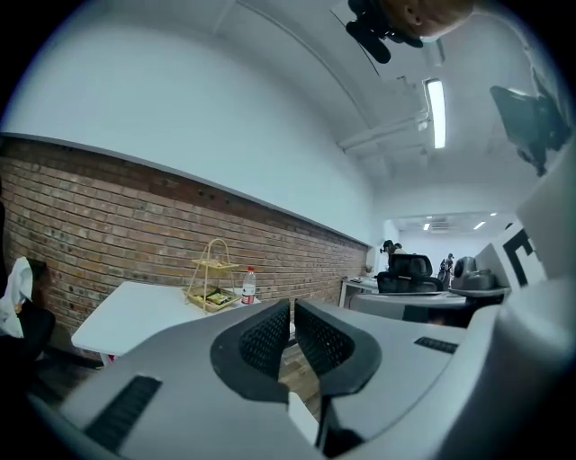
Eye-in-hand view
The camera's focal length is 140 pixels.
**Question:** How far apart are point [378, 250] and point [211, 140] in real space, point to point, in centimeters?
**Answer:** The distance is about 336.3cm.

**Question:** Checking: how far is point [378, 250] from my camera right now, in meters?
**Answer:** It's roughly 2.733m from the lens.

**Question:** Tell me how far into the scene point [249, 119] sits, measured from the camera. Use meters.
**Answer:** 0.882m or so.

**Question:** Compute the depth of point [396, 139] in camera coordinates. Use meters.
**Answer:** It's roughly 1.694m from the lens.

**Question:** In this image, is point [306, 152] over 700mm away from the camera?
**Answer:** yes

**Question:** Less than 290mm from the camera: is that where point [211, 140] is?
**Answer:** no

